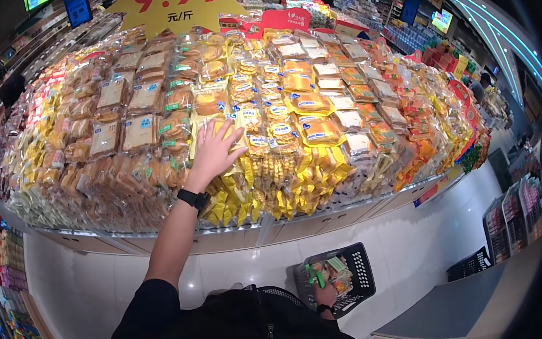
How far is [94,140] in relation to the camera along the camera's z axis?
469 mm

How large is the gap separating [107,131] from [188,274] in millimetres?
1215

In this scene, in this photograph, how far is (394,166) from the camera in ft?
2.421

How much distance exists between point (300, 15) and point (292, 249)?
1597 millimetres

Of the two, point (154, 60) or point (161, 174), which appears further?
point (154, 60)

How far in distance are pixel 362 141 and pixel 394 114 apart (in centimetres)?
27.4

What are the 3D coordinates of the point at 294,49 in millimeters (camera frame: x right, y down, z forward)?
(109, -484, 714)

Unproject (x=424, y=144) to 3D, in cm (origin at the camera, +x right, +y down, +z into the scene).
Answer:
(70.2, -9.9, 71.8)

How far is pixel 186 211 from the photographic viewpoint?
0.390 meters

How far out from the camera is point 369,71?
31.19 inches

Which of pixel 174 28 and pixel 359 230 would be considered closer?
pixel 174 28

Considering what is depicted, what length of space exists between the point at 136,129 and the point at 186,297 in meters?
1.222

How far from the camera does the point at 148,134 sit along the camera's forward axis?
1.721 feet

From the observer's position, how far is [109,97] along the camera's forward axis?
20.27 inches

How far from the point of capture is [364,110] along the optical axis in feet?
2.355

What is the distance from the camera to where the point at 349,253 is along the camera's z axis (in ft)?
4.033

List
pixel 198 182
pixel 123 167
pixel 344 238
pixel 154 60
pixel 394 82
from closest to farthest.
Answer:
pixel 198 182, pixel 123 167, pixel 154 60, pixel 394 82, pixel 344 238

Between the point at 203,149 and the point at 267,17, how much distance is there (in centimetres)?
83.7

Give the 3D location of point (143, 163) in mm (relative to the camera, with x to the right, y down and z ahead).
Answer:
(-388, -13, 533)

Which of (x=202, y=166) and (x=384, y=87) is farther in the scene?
(x=384, y=87)

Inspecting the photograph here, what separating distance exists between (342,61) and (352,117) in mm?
340

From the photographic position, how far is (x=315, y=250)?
1.530 m

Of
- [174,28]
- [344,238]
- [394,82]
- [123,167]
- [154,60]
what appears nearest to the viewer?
[123,167]
